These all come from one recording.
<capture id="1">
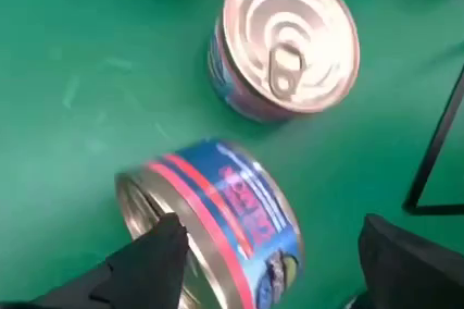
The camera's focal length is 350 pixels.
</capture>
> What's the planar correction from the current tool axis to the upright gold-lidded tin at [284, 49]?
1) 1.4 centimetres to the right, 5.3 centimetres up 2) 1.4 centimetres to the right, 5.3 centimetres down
1
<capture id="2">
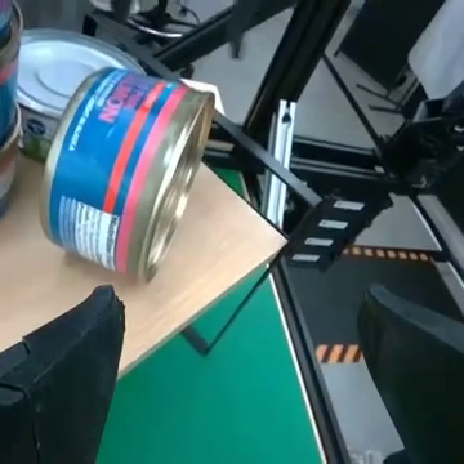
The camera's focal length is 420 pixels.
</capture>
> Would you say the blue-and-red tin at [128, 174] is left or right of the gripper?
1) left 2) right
1
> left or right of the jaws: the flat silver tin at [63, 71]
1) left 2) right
1
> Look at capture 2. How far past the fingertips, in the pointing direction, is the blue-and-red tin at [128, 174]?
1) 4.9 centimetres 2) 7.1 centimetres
1
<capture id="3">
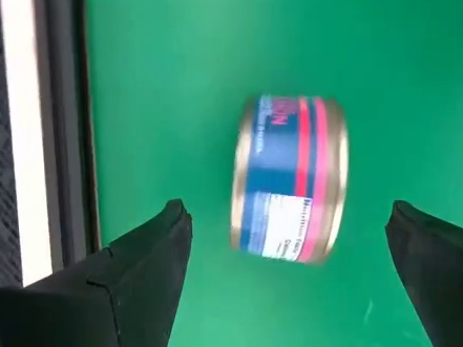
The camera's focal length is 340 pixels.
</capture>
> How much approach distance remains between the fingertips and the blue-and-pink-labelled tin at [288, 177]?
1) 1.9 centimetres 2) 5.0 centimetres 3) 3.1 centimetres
3
